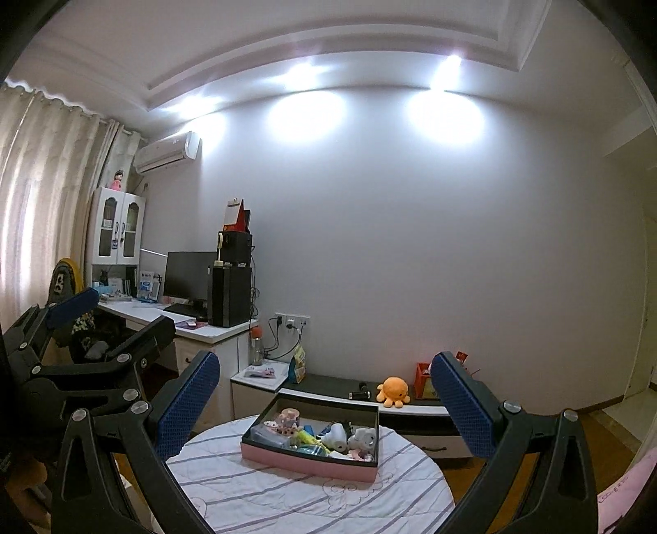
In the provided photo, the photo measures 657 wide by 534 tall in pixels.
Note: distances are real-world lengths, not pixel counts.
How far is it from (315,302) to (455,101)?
187.8 cm

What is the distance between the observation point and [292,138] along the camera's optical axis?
5.504 feet

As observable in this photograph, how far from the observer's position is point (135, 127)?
6.030ft

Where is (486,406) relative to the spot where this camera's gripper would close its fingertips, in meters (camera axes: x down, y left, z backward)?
(0.010, -0.060, 0.058)

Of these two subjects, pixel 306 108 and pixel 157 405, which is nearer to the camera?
pixel 157 405

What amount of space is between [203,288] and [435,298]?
5.129ft

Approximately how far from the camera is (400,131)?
4.923ft

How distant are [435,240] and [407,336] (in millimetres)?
630

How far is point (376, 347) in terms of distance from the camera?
5.151 ft

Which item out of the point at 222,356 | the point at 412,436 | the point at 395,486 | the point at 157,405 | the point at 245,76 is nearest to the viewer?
the point at 157,405

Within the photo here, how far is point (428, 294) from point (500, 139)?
133.6 cm

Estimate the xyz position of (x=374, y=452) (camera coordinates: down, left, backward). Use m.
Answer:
(0.362, -0.109, -0.443)

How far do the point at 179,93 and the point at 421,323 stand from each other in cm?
270.5

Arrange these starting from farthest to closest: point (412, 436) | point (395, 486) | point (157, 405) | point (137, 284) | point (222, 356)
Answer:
point (137, 284)
point (222, 356)
point (412, 436)
point (395, 486)
point (157, 405)

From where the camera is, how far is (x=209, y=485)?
12.49 inches

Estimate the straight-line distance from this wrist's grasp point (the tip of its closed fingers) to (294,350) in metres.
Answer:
1.611

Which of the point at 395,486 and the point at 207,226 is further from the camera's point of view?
the point at 207,226

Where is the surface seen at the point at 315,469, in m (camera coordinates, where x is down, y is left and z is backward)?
(0.368, 0.014, -0.397)

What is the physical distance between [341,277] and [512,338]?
4.213 feet

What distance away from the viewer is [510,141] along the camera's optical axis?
130.0 cm

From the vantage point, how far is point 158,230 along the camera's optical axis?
6.574 ft

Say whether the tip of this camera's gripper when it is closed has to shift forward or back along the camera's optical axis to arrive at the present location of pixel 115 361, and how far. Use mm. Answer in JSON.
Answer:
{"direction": "back", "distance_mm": 45}

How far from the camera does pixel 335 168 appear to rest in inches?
63.37

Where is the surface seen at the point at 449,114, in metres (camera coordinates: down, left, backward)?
(-1.243, -0.939, -1.407)

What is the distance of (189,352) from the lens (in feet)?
4.109

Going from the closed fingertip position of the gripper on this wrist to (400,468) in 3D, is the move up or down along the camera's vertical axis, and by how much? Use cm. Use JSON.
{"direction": "down", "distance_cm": 35.8}

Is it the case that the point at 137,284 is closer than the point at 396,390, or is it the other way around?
the point at 396,390
